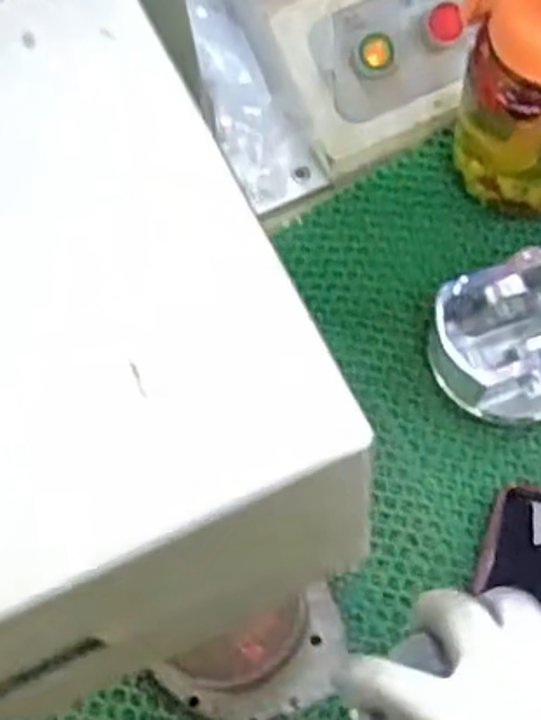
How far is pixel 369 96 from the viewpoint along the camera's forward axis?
67.3cm

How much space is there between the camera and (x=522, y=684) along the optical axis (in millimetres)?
407

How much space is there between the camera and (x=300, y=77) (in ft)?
2.165

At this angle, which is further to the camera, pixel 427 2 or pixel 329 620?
pixel 427 2

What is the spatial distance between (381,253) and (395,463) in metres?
0.145

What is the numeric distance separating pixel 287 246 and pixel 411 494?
190 millimetres

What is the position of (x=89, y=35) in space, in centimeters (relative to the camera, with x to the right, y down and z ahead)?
(-3.4, -6.1, 19.6)

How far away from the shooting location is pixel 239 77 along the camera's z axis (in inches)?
25.49

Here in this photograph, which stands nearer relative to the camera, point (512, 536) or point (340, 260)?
point (512, 536)

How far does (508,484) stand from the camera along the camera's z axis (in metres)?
0.576

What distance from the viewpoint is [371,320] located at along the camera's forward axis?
2.054 ft

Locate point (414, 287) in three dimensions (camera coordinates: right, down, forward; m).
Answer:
(0.092, -0.045, 0.634)

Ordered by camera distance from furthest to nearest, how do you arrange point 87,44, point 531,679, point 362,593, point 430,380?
1. point 430,380
2. point 362,593
3. point 531,679
4. point 87,44

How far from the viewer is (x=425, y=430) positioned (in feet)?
1.948

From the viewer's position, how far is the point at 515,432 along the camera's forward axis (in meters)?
0.593

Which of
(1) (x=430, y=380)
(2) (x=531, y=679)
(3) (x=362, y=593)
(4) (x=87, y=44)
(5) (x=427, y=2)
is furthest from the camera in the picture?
(5) (x=427, y=2)

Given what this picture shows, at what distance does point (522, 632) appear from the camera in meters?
0.424

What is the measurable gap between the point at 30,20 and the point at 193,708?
0.425 meters

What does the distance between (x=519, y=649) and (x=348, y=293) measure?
11.12 inches

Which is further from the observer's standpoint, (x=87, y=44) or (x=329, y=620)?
(x=329, y=620)

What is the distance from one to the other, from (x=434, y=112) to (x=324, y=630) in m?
0.346

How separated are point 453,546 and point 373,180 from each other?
0.836 feet

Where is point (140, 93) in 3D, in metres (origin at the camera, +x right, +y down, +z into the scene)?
(-0.025, -0.050, 0.195)
